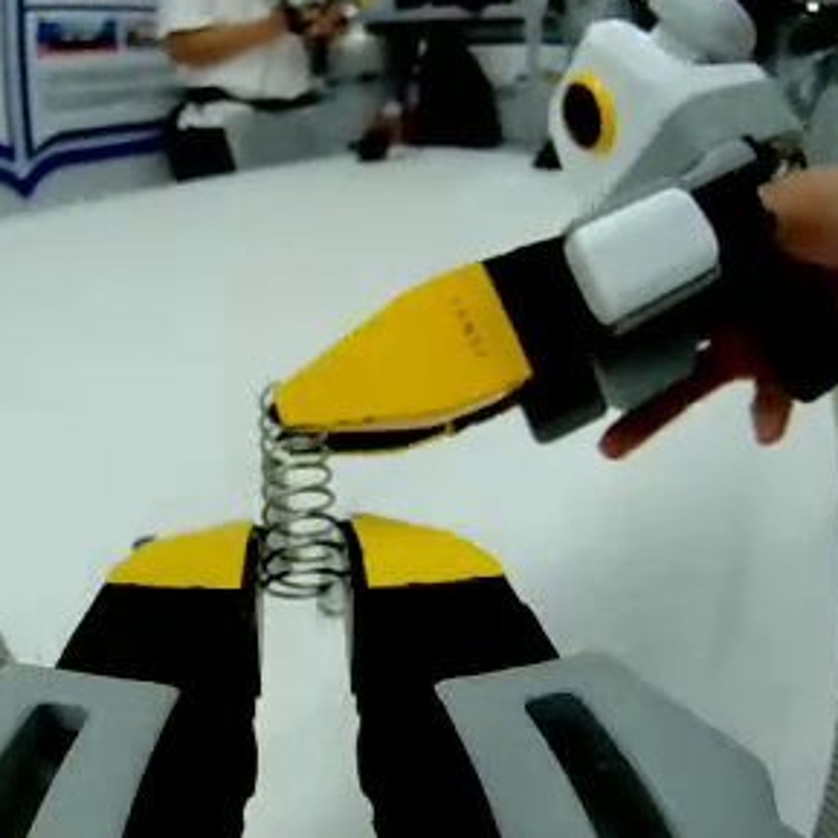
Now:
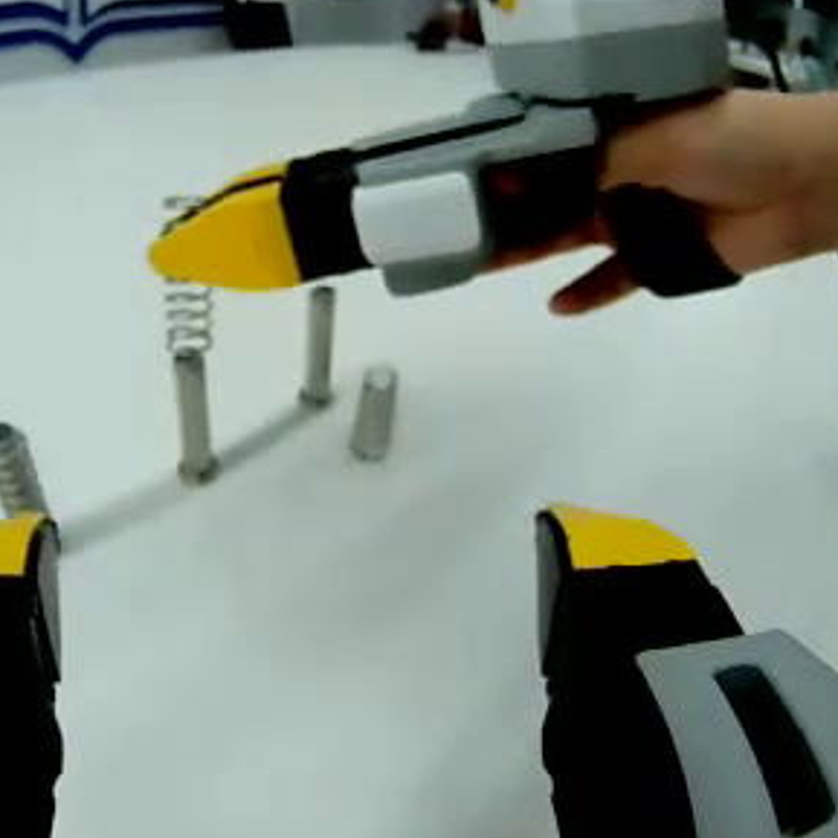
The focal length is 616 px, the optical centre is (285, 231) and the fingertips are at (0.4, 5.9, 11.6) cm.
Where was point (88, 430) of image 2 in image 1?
[62, 613]
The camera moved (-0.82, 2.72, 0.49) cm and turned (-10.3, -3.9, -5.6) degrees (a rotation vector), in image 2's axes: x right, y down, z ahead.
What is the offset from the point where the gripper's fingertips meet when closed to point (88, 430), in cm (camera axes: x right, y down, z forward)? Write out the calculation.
In image 1: (62, 613)
Lens distortion: too large to triangulate
Depth ≈ 25.0 cm
Right of the camera ≈ -8.6 cm
Down from the camera ≈ 8.7 cm
From the fingertips = (right, down, depth) − fingertips = (-8.6, 8.7, 25.0) − (0.4, 5.9, 11.6) = (-9.0, 2.8, 13.4) cm
If I closed now, would that point be between the fingertips? no
